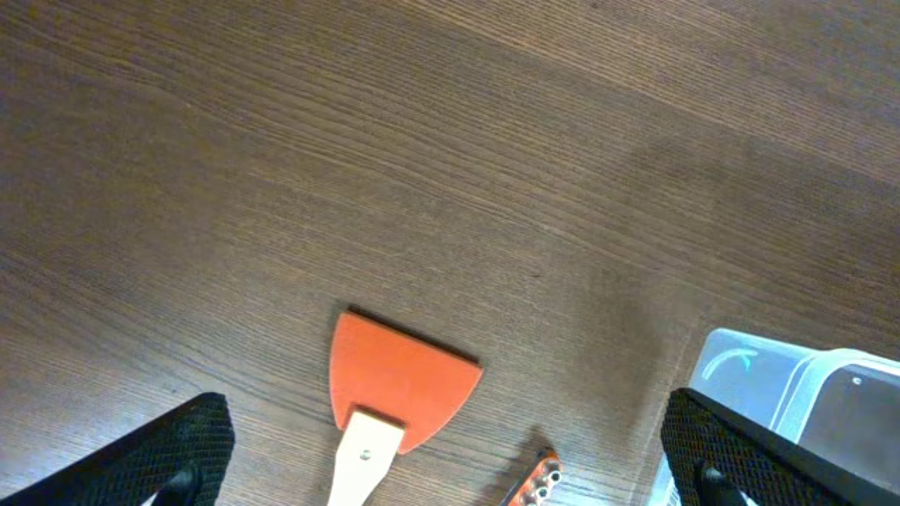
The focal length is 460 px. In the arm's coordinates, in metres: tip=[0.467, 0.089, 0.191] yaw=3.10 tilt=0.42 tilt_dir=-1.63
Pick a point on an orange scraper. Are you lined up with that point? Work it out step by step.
Orange scraper: at (404, 384)
Where the gripper would land: (447, 295)
Gap right in the image ≈ -0.027 m
Gap up in the image ≈ -0.056 m
Image right, in the arm's axes = (cos(yaw), sin(yaw)) = (cos(3.10), sin(3.10)) = (-0.999, 0.042)
Image up, in the arm's axes = (-sin(yaw), cos(yaw)) = (-0.042, -0.999)
Move = gap right × image right + gap up × image up = -0.027 × (-0.999, 0.042) + (-0.056) × (-0.042, -0.999) = (0.029, 0.055) m
Target = tip + move = (0.467, 0.089) + (0.029, 0.055) = (0.496, 0.144) m
Length of the move = √(0.029² + 0.055²) = 0.062 m
Lined up (within 0.02 m)? 0.062 ≥ 0.02, so no
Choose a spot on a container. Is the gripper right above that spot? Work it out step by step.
Container: at (751, 374)
Where the gripper would land: (447, 295)
Gap right in the image ≈ 0.202 m
Gap up in the image ≈ -0.052 m
Image right, in the arm's axes = (cos(yaw), sin(yaw)) = (cos(3.10), sin(3.10)) = (-0.999, 0.042)
Image up, in the arm's axes = (-sin(yaw), cos(yaw)) = (-0.042, -0.999)
Move = gap right × image right + gap up × image up = 0.202 × (-0.999, 0.042) + (-0.052) × (-0.042, -0.999) = (-0.200, 0.060) m
Target = tip + move = (0.467, 0.089) + (-0.200, 0.060) = (0.267, 0.149) m
Length of the move = √((-0.200)² + 0.060²) = 0.209 m
Lined up (within 0.02 m)? 0.209 ≥ 0.02, so no
